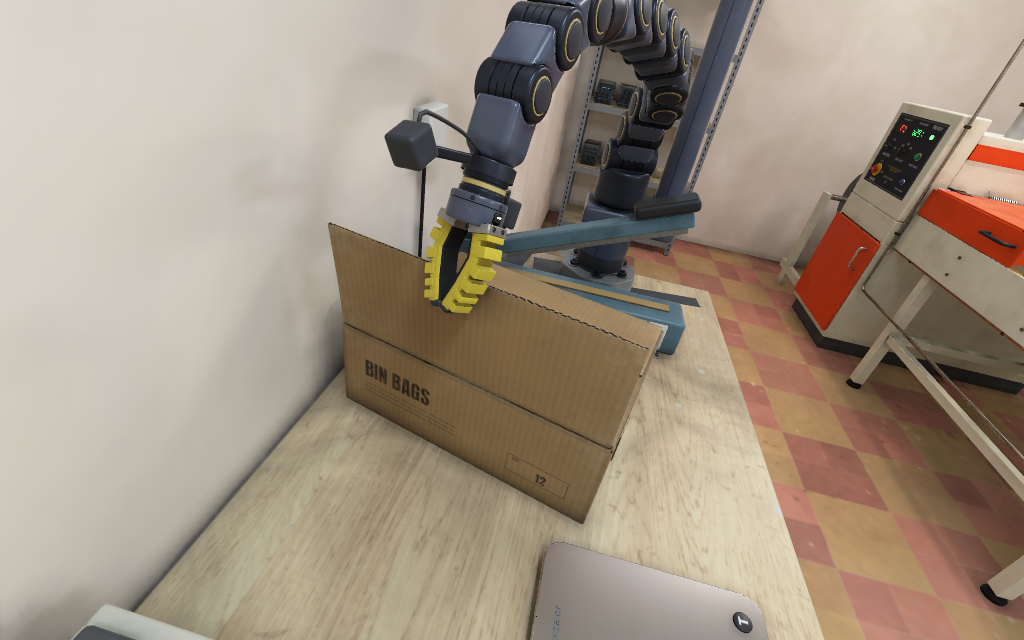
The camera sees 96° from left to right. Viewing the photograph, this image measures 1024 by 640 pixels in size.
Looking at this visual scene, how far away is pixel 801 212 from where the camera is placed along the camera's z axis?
3634 mm

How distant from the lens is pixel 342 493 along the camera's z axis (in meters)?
0.505

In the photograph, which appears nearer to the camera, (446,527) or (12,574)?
(12,574)

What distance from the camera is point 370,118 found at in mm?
581

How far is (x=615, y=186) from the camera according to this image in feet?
2.842

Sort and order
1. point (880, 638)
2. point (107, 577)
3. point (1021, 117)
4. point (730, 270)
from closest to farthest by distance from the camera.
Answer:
point (107, 577) → point (880, 638) → point (1021, 117) → point (730, 270)

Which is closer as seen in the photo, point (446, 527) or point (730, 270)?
point (446, 527)

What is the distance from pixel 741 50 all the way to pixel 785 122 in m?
0.818

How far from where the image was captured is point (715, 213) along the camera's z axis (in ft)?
12.373

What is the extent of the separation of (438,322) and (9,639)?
1.192 feet

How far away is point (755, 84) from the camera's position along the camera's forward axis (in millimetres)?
3268

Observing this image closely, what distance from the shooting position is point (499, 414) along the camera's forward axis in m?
0.500

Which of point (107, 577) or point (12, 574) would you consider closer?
point (12, 574)

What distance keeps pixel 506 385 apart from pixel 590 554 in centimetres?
19.4

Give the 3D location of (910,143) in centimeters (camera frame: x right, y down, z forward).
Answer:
(202.7, -89.8, 233.7)

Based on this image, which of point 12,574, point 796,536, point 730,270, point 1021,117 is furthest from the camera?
point 730,270

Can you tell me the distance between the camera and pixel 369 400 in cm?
60.1

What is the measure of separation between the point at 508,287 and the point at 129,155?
0.460 meters

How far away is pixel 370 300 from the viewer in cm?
50.7

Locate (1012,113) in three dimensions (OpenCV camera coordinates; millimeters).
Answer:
(3332, -1375, 3059)

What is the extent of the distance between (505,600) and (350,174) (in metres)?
0.504

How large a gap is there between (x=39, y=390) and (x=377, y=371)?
12.42 inches

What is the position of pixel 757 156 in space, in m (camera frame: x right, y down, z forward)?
(1.869, -1.245, 3.497)
